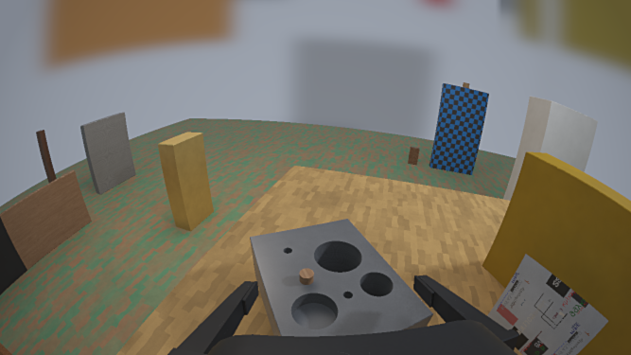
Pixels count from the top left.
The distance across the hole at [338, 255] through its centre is 4 cm.
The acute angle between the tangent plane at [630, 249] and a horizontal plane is 90 degrees.
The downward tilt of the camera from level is 23 degrees.
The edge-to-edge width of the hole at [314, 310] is 3 cm.
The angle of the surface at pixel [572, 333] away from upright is 0 degrees.
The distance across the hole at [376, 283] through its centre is 3 cm.
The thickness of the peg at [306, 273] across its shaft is 1 cm.
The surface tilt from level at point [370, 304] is 0 degrees.
